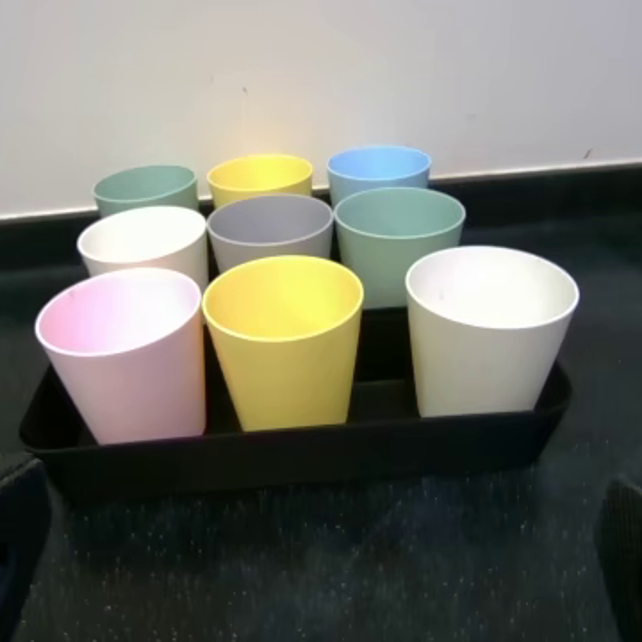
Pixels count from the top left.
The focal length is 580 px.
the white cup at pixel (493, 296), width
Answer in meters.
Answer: 0.074 m
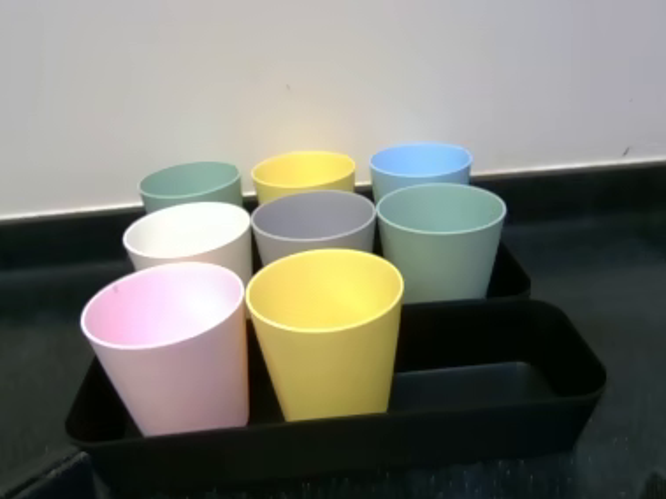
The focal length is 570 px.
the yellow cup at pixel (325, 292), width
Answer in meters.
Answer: 0.067 m
